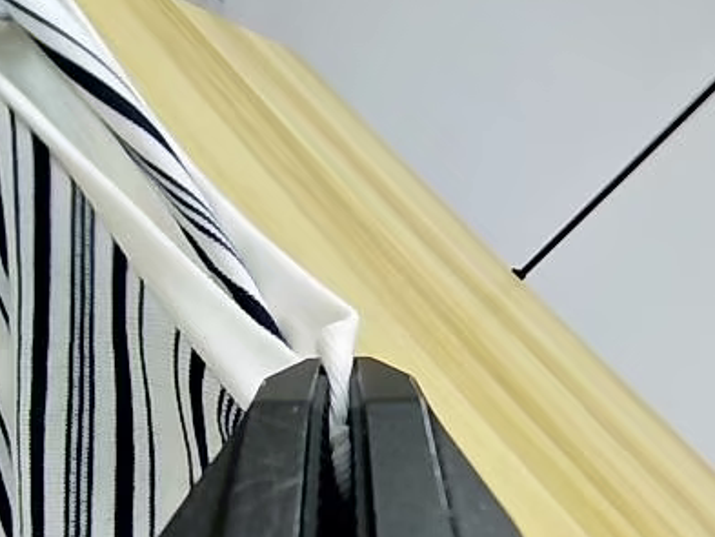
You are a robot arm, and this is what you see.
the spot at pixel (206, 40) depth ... 0.758 meters
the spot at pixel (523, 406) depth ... 0.488 meters
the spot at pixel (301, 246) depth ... 0.467 meters
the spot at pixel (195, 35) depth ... 0.739 meters
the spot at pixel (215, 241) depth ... 0.118 meters
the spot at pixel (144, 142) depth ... 0.128 meters
